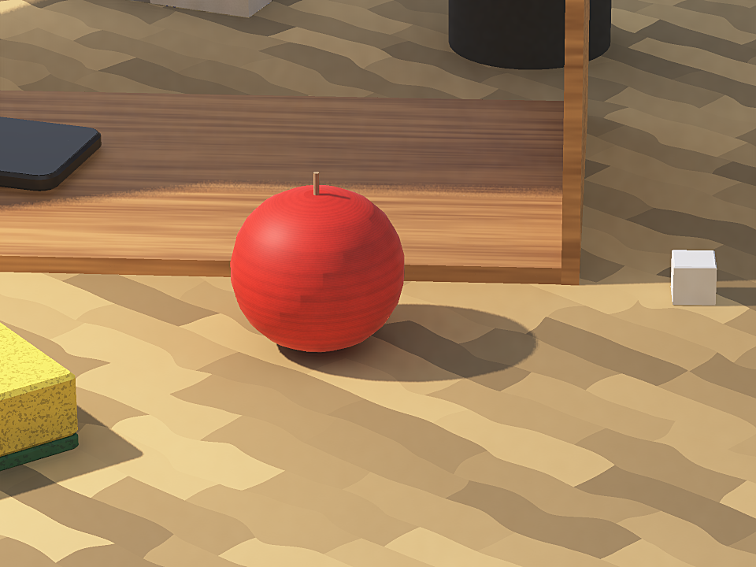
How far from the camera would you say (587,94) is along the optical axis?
1.760 metres

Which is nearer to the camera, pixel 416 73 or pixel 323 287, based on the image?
pixel 323 287

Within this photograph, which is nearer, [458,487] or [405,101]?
[458,487]

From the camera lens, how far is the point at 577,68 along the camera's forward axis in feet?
5.022

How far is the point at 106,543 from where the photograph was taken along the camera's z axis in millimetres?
1351

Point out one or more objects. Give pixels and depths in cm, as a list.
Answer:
- cube (693,278): 154.6 cm

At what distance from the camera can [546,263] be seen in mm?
1576

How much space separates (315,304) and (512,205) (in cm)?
19.6

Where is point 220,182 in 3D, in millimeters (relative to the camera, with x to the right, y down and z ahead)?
(-76, -49, 1668)

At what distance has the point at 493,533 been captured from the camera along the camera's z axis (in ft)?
4.451

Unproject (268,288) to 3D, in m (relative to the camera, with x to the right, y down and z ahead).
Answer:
(-0.047, 0.002, 1.476)

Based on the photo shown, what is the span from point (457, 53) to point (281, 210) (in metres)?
0.388

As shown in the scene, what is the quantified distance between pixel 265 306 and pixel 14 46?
43.8 centimetres

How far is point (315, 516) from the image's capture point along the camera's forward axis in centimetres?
137.1

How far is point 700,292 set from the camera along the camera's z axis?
154.9cm

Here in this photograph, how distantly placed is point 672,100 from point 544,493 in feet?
1.464

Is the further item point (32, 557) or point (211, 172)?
point (211, 172)

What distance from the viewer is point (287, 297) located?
1.473 metres
